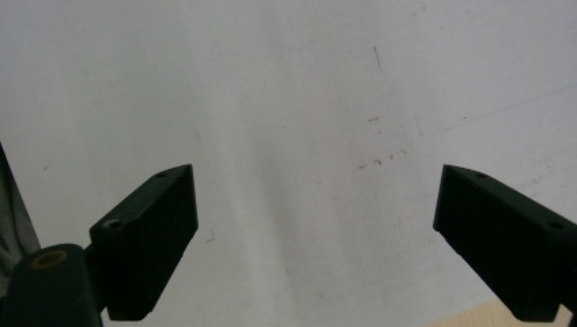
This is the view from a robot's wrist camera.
lens-to-spot at (520, 233) distance (cm): 7
the spot at (66, 70)–the spot at (358, 71) distance (cm): 18
the spot at (64, 71) / the spot at (561, 117) distance (cm): 32
the spot at (304, 274) vs the spot at (487, 218) nearer camera: spot at (487, 218)
the spot at (487, 218) to the spot at (520, 233) straight line (cm): 1
the spot at (64, 71) observed depth (cm): 18
the spot at (358, 71) depth value (cm): 19
